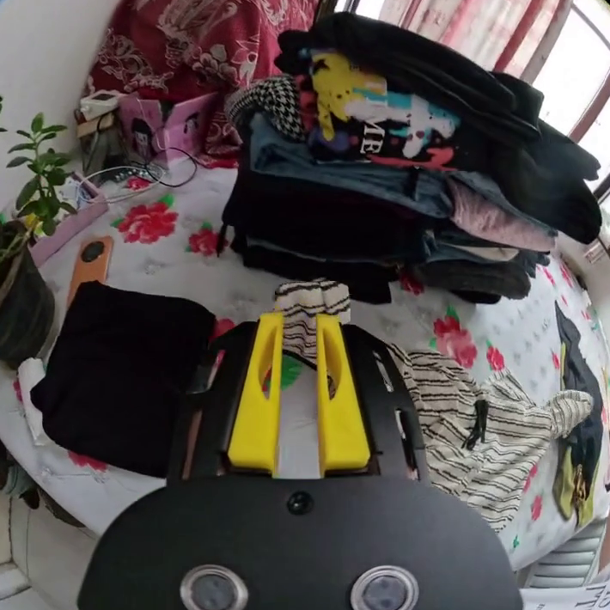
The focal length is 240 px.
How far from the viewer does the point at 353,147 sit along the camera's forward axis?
0.220 m

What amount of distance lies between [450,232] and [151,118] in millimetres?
683

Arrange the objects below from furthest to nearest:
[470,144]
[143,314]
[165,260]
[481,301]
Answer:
[481,301] → [165,260] → [143,314] → [470,144]

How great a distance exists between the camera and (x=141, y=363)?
278 millimetres

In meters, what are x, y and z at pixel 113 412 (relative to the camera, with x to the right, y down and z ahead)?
(-0.247, 0.136, 0.234)

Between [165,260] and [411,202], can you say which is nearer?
[411,202]

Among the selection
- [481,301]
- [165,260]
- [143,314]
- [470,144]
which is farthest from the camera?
[481,301]

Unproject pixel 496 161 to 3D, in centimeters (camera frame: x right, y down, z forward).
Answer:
(24.3, -18.5, 21.9)

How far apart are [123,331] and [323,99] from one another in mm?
382

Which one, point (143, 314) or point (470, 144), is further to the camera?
point (143, 314)

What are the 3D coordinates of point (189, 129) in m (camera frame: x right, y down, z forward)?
(-0.298, -0.459, 0.492)

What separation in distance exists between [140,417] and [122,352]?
0.093 m

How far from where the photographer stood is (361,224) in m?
0.336

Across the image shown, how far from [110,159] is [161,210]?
26.4cm

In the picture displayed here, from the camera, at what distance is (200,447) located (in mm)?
59

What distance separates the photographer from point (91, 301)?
0.289 metres

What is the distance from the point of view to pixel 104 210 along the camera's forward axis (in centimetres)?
40.3

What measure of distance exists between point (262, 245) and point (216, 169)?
0.334 metres

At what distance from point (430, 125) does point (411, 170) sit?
9.1 cm

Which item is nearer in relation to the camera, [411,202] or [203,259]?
[411,202]

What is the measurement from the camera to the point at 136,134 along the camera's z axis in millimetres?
448

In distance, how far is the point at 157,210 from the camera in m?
0.443

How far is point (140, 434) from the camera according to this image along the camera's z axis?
0.234 m
